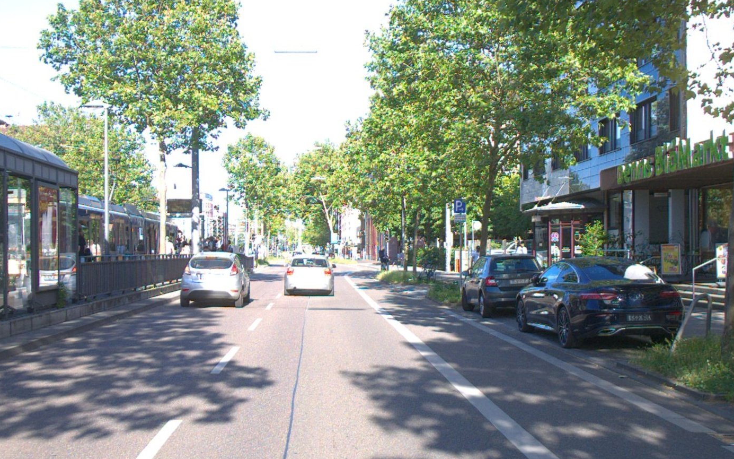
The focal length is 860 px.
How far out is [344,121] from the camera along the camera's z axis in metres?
49.4

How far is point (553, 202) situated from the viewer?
54.1 meters

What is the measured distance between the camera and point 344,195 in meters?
49.5

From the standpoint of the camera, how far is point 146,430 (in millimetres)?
7289

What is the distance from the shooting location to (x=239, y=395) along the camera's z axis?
9269 mm

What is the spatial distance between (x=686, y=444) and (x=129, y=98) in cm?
2518

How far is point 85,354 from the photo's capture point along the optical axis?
12.3m

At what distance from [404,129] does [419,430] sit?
19.7 meters

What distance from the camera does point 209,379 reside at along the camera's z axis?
10.2 meters

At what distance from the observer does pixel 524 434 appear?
24.5ft

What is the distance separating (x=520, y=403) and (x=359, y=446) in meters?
2.80

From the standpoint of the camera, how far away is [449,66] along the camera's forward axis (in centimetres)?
2345

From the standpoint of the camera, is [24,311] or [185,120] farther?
[185,120]

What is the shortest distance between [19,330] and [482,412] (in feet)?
27.2

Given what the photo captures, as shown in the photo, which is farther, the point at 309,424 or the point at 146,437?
the point at 309,424

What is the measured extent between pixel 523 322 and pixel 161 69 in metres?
19.3

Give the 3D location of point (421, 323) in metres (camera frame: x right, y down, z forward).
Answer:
(1.19, 1.97, 18.68)

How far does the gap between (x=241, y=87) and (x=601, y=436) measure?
25811 mm

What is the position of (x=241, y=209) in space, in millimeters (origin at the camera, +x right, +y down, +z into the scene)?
(-9601, -1456, 65216)

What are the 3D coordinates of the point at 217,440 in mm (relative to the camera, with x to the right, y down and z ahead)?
(-1234, 1652, 6982)

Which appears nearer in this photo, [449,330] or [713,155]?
[449,330]

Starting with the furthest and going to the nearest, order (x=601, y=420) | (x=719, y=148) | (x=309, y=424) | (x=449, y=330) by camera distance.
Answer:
(x=719, y=148) > (x=449, y=330) > (x=601, y=420) > (x=309, y=424)

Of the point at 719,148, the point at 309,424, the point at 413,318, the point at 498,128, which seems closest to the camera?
the point at 309,424
